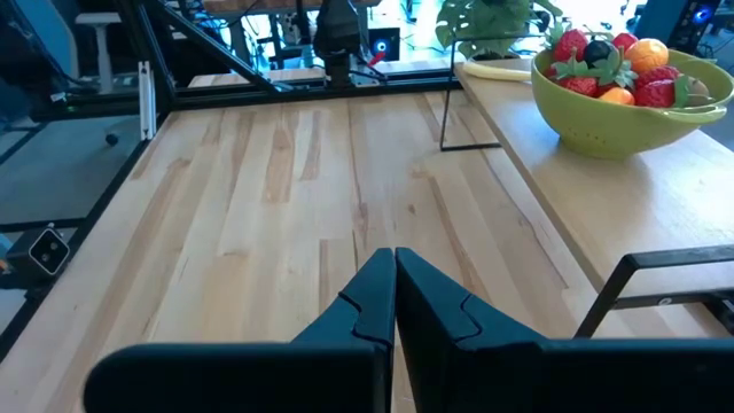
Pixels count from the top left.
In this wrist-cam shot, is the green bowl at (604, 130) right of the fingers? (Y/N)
Y.
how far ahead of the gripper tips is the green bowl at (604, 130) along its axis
195 millimeters along the approach axis.
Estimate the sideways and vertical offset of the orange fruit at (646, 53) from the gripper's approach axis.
It's 211 millimeters to the right and 66 millimeters up in the gripper's frame.
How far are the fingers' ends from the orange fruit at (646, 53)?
My estimate: 310 millimeters.
